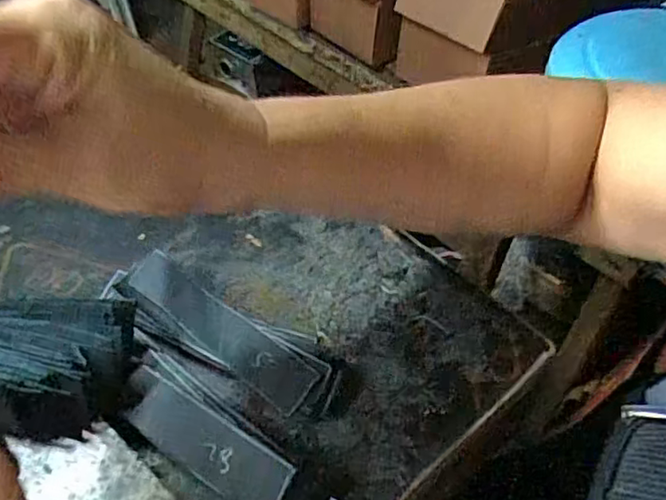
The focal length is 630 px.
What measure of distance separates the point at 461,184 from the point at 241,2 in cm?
109.2

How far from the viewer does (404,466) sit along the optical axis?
290 mm

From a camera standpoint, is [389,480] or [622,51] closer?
[389,480]

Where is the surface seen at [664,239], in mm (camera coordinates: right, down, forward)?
(157, -5, 301)

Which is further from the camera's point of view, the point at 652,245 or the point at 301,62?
the point at 301,62

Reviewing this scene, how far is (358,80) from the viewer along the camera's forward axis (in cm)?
109.5

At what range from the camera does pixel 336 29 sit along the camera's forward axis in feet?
3.511

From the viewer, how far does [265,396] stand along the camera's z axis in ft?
1.007

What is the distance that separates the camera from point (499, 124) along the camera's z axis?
0.291m

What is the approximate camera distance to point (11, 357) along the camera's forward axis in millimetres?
276

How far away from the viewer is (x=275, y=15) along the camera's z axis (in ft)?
3.835

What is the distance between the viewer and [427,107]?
28.9cm

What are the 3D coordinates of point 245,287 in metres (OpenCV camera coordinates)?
(-0.049, 0.021, 0.359)

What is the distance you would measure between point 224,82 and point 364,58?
544 mm

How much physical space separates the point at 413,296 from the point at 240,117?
0.173 meters

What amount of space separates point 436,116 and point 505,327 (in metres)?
0.130

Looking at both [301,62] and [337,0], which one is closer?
[337,0]

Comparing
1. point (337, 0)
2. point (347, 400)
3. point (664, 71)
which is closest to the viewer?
point (347, 400)

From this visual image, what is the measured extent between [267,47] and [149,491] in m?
1.103

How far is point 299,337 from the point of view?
0.335m

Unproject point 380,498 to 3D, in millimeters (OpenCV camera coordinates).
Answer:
(21, 110, 281)

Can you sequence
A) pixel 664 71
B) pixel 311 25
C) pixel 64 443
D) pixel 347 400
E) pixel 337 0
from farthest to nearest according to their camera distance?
pixel 311 25 > pixel 337 0 > pixel 664 71 > pixel 347 400 > pixel 64 443

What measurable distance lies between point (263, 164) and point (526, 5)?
0.689 m
